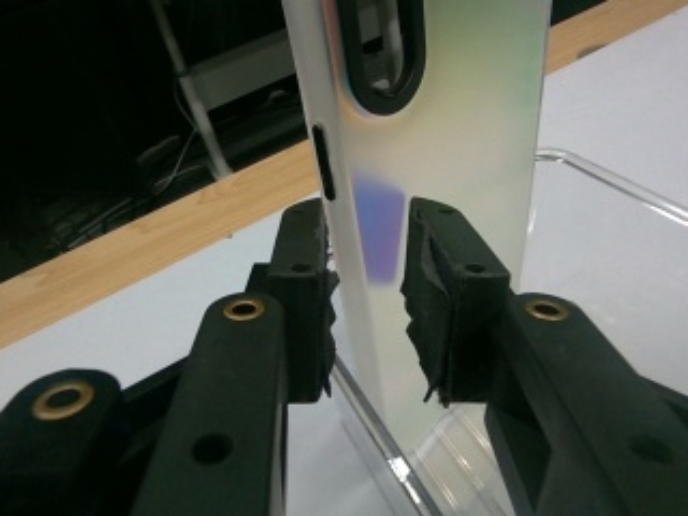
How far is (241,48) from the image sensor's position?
4.998 feet

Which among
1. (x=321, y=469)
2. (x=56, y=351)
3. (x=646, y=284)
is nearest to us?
(x=321, y=469)

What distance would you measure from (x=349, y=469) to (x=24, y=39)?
149.3 cm

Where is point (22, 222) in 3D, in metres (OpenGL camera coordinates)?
(-1.000, 0.110, -1.423)

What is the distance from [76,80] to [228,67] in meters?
0.448

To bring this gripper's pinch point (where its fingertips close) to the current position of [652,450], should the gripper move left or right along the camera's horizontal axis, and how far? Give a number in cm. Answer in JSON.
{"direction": "right", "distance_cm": 2.7}

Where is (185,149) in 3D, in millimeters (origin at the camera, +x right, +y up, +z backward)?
(-562, 386, -1647)

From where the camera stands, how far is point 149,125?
4.828 ft

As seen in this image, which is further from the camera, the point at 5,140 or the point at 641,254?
the point at 5,140

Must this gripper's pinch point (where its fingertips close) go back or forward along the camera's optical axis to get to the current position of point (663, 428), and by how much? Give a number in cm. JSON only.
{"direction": "back", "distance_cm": 5.7}

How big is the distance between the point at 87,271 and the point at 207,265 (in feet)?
0.346

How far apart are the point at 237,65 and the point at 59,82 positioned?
52.2cm

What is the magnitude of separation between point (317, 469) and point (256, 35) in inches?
65.22

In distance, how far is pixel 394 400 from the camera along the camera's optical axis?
15.3 centimetres

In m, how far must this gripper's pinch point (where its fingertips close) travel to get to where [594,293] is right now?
0.130

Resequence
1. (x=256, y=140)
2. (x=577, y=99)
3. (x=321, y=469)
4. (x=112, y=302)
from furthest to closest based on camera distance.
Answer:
(x=256, y=140) → (x=577, y=99) → (x=112, y=302) → (x=321, y=469)

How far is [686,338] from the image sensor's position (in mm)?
175

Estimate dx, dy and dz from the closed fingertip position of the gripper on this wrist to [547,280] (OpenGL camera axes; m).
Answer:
(0.082, -0.008, -0.095)

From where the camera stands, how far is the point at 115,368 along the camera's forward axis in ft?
0.705

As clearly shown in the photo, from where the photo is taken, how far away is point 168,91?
142.3 centimetres

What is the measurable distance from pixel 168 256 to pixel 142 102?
1.327 meters

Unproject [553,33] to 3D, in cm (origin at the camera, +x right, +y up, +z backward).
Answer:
(19.8, 21.3, -44.3)

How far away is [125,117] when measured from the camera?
1448mm

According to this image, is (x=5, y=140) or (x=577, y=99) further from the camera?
(x=5, y=140)

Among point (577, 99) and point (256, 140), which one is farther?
point (256, 140)

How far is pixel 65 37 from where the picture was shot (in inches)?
47.98

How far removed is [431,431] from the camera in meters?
0.165
